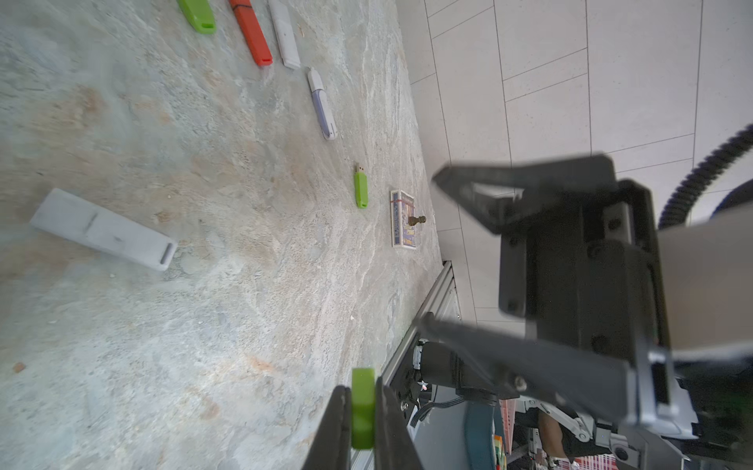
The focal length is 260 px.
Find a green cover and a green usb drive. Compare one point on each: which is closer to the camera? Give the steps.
Green cover: pixel (200, 23), depth ~ 17.8 cm
Green usb drive: pixel (362, 188), depth ~ 34.2 cm
Comparison: 17.8 < 34.2
Closer: green cover
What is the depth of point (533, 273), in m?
0.16
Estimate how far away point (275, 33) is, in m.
0.24
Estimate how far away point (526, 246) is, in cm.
16.4
